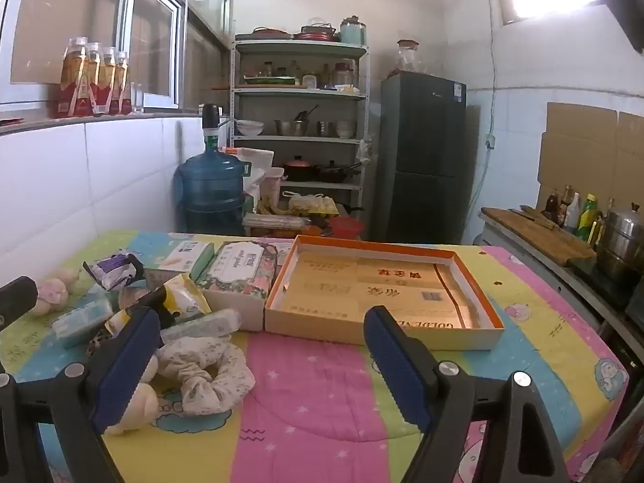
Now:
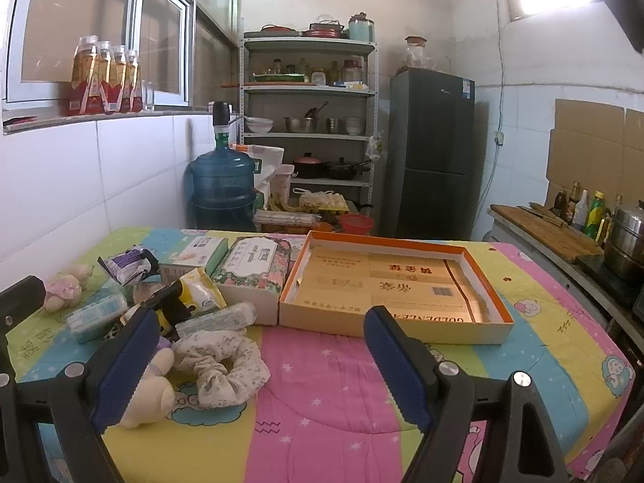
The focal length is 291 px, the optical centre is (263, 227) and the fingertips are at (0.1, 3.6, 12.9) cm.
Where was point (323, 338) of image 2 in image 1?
[309, 345]
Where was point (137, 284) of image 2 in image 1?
[122, 289]
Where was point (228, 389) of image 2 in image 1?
[212, 397]
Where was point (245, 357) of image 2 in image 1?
[230, 363]
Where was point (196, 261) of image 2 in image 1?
[181, 266]
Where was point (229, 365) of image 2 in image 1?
[213, 372]
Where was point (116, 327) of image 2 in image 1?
[101, 332]
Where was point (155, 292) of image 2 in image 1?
[139, 298]
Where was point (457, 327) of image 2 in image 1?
[446, 332]
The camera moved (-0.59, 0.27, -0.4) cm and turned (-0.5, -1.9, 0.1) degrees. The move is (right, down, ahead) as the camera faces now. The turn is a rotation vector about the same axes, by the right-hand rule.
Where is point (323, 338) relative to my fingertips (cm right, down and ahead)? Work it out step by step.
In image 1: (309, 345)
Lens distortion: small
Corrected for the turn = (309, 345) rotated by (0.5, 1.9, -0.1) degrees = (319, 343)
Shift in y = 343 − 338 = 5 px, too small to triangulate
Depth ≈ 30.6 cm
Right of the camera ≈ 6.8 cm
Down from the camera ≈ 12.6 cm
From the fingertips = (right, down, depth) − fingertips = (6.8, 12.6, 30.6) − (0.1, 3.6, 12.9) = (6.7, 9.0, 17.7) cm
Would the fingertips close on that exact spot? no
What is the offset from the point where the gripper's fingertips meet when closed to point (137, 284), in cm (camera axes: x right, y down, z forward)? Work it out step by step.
In image 1: (122, 289)
Lens distortion: too large to triangulate
Depth ≈ 32.4 cm
Right of the camera ≈ -15.2 cm
Down from the camera ≈ 6.9 cm
From the fingertips = (right, down, depth) − fingertips = (-15.2, 6.9, 32.4) − (0.1, 3.6, 12.9) = (-15.3, 3.3, 19.5) cm
Would the fingertips close on that exact spot? no
